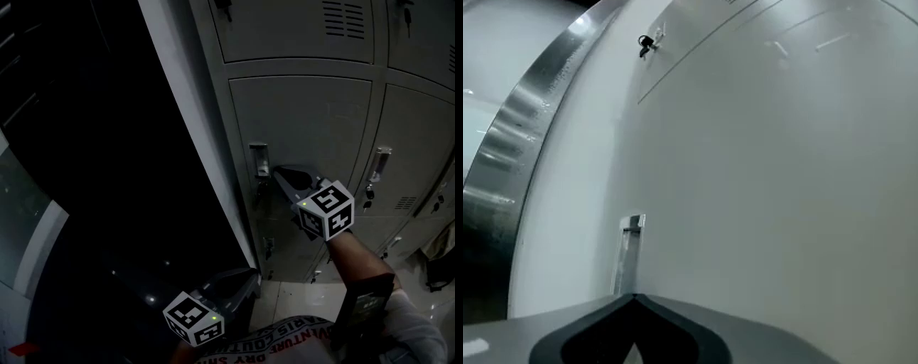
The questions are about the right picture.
> Compute the depth of the handle at column 629, row 254 in camera coordinates. Use inches.
5.1 inches
> Which sits further from the lens, the spot at pixel column 629, row 149 or the spot at pixel column 774, row 85?
the spot at pixel column 629, row 149
> Is the spot at pixel column 695, row 113 in excess of 8.9 inches from the lens? True or false?
false
> How far is the spot at pixel column 764, row 199 from where the picture was taken? Use inches.
3.4 inches
> How far away from the viewer does the spot at pixel column 584, row 224 sit? Use inches.
7.3 inches
> Not the pixel distance, the real one: how far is the spot at pixel column 774, row 85 from the handle at column 629, row 254? Use inches.
6.4 inches
> From this vantage point, how far off is the spot at pixel column 669, row 257? Use inches.
4.4 inches
